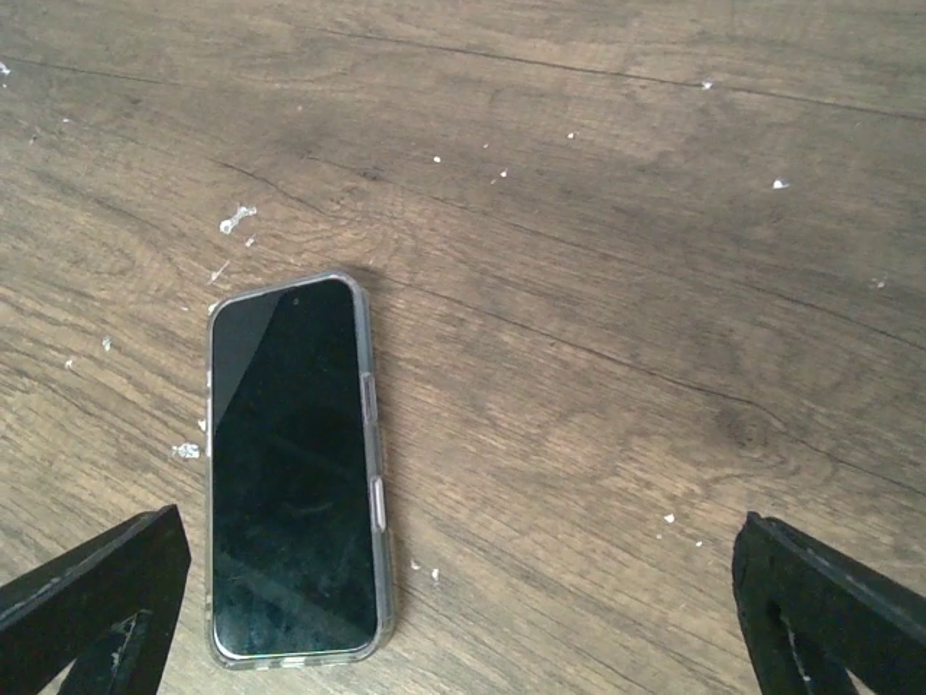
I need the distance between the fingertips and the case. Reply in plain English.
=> 15.7 centimeters, roughly.
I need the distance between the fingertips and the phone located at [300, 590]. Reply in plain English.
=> 14.2 centimeters, roughly.
